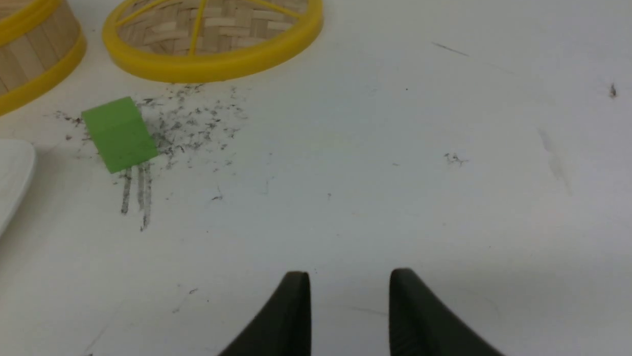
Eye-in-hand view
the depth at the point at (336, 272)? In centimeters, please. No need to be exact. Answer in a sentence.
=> I'd say 25 centimeters.
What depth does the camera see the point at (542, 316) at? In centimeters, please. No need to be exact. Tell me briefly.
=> 22 centimeters or so.
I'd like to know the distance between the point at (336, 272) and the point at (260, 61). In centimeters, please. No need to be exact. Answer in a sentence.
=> The distance is about 23 centimeters.
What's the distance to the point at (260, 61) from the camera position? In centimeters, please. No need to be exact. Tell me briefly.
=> 41 centimeters from the camera.
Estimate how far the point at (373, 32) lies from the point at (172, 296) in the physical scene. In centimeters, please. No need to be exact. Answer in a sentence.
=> I get 31 centimeters.
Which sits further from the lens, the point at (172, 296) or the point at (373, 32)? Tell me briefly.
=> The point at (373, 32).
